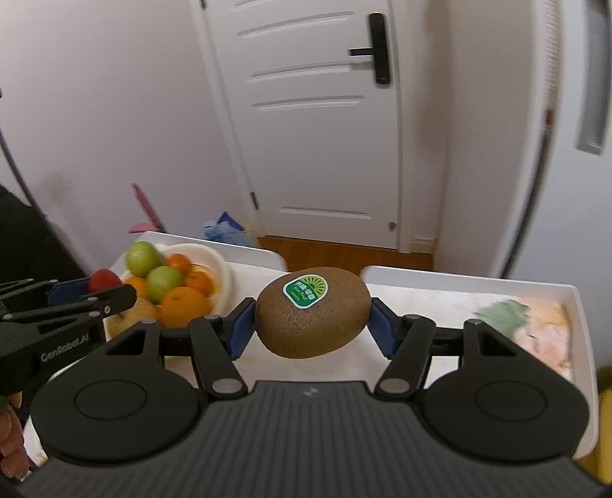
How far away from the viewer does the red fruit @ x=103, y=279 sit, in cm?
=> Maybe 16.9 cm.
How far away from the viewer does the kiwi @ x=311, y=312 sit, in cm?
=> Maybe 11.6 cm.
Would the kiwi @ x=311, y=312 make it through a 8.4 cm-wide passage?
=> Yes.
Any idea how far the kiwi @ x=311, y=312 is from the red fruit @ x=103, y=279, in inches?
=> Looks like 6.4 in.
